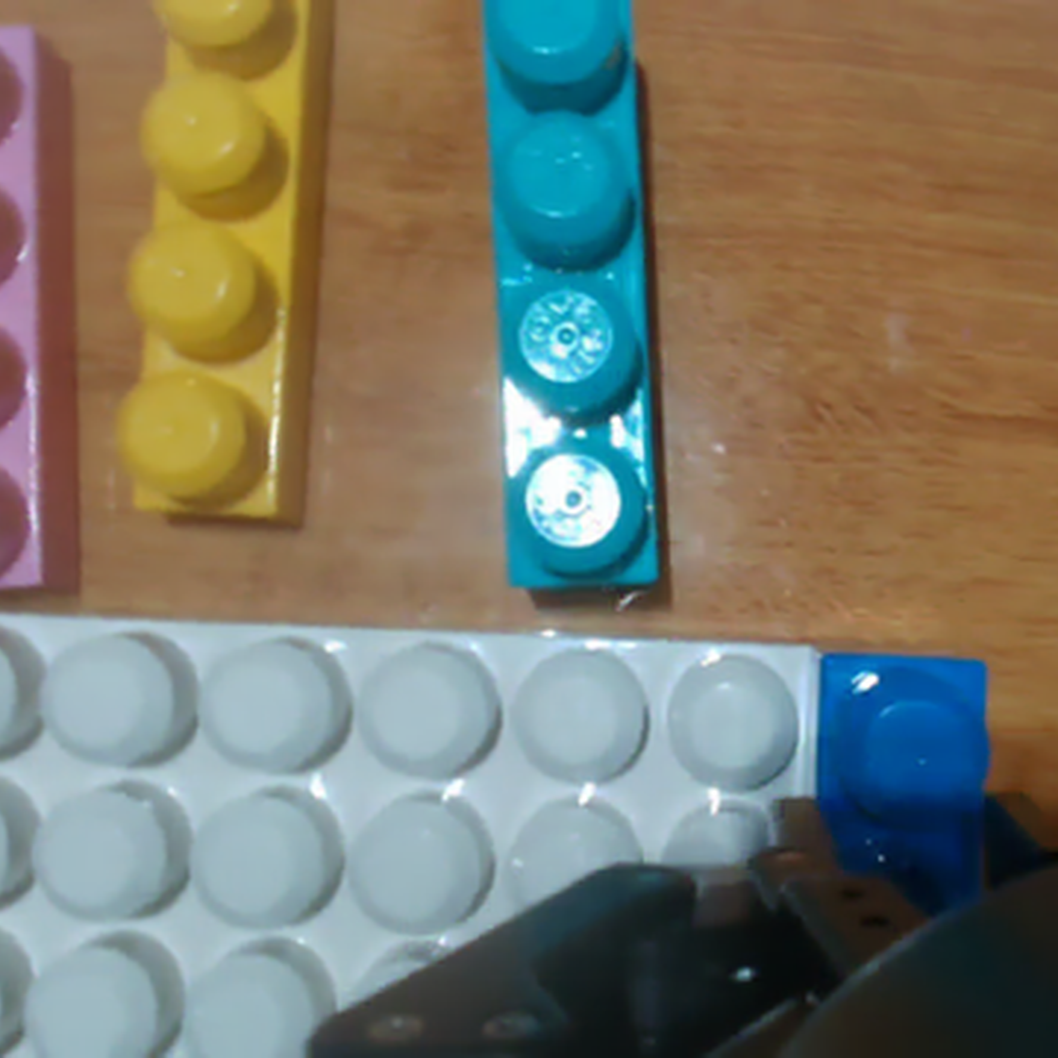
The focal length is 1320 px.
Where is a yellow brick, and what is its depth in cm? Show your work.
Position in the image: (213, 451)
Endpoints: (140, 249), (316, 261)
Apparent size = sqrt((316 - 140)**2 + (261 - 249)**2) = 176 px
Physical size ~ 3.9 cm
Distance = focal length * physical size / apparent size = 1320 * 3.9 / 176 = 29.2 cm
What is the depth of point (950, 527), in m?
0.31
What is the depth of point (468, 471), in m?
0.31
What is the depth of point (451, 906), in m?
0.27
